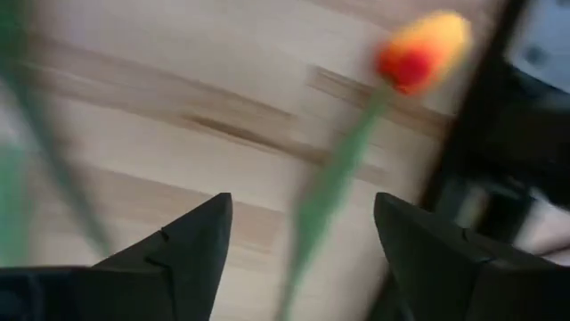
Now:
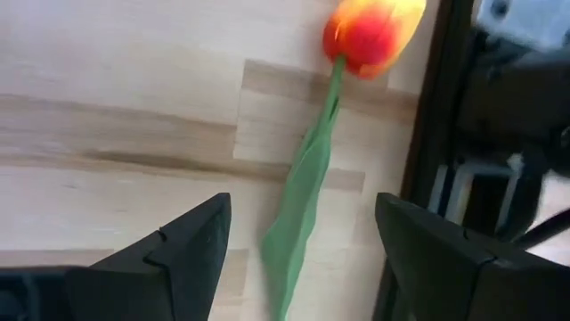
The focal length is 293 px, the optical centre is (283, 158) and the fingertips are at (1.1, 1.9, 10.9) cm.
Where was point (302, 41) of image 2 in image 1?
[359, 58]
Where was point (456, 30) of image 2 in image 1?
[492, 70]
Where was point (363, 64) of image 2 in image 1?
[407, 86]
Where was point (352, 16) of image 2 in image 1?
[403, 47]
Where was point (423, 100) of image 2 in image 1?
[451, 121]
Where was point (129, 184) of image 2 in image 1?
[211, 144]
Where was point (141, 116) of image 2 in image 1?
[228, 96]
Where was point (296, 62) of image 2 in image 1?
[351, 74]
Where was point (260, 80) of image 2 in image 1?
[321, 82]
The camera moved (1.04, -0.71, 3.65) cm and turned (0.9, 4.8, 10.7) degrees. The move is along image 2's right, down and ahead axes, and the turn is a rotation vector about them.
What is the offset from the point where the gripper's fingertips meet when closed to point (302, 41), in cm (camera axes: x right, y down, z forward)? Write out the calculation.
Match in image 1: (359, 58)
Lens distortion: small, but the parallax is too slight for a reliable depth
Depth by eye ≈ 13.4 cm
Right of the camera = (x − centre x) × depth / focal length = (302 − 283) × 13.4 / 293 = 0.9 cm
Down from the camera = (y − centre y) × depth / focal length = (41 − 158) × 13.4 / 293 = -5.4 cm
Offset = (right, down, depth) − fingertips = (0.9, -5.4, 13.4) − (1.1, 1.9, 10.9) = (-0.2, -7.3, 2.5) cm
Between the fingers? no
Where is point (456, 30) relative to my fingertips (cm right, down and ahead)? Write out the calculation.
Match in image 1: (492, 70)
Lens distortion: small
Corrected for the turn = (492, 70) rotated by (-0.9, -4.8, -10.7) degrees = (438, 46)
Shift in x = 438 − 456 = -18 px
Pixels from centre = 438 − 283 = 155 px
Depth = (focal length × move right − pixels from centre × move ahead) / shift = (293 × 1.04 − 155 × 3.65) / (-18) = (304.72 − 565.75) / (-18) = -261.03 / (-18) = 14.5 cm
Right of the camera ≈ 8.7 cm
Down from the camera ≈ -6.4 cm
Offset = (right, down, depth) − fingertips = (8.7, -6.4, 14.5) − (1.1, 1.9, 10.9) = (7.6, -8.3, 3.6) cm
Between the fingers? no
